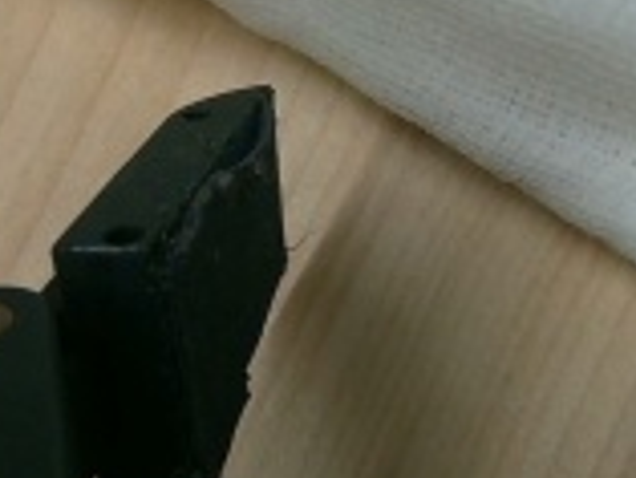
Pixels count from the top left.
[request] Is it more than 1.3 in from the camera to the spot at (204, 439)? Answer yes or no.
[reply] yes
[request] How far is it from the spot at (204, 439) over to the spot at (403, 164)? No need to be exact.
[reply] 5 cm
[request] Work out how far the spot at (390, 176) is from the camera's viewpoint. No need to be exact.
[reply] 11 cm
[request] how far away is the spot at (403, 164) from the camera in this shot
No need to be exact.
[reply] 11 cm
